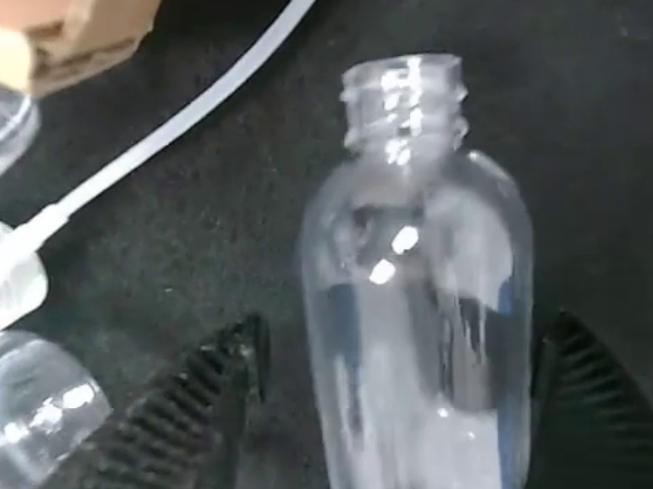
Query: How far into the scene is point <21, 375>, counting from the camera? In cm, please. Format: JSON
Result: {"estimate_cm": 14.0}
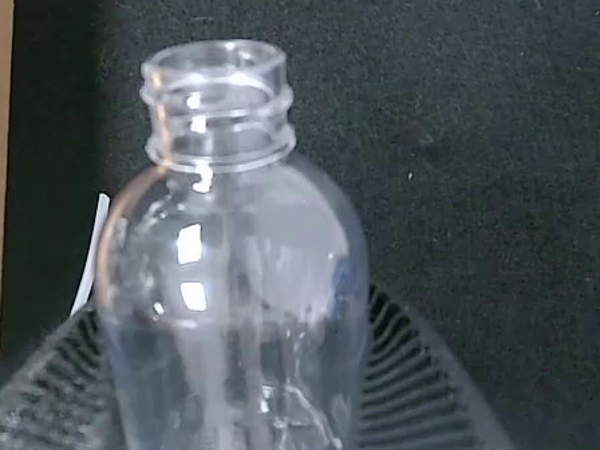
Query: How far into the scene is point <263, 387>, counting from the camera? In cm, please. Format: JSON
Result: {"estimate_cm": 12.1}
